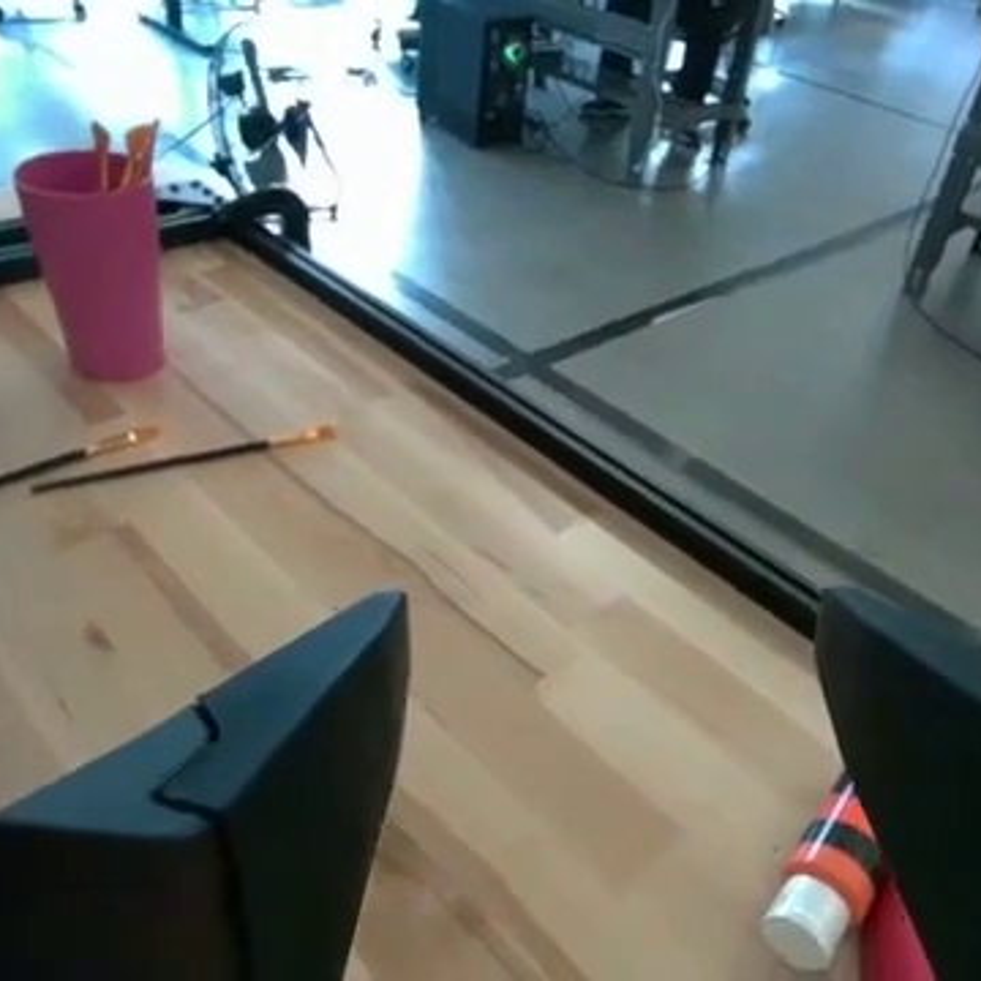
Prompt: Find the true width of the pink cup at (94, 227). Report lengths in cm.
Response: Approximately 6.9 cm.

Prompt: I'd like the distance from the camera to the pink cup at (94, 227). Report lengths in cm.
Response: Approximately 51.1 cm.

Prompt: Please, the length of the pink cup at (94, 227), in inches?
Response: Approximately 5.6 in.

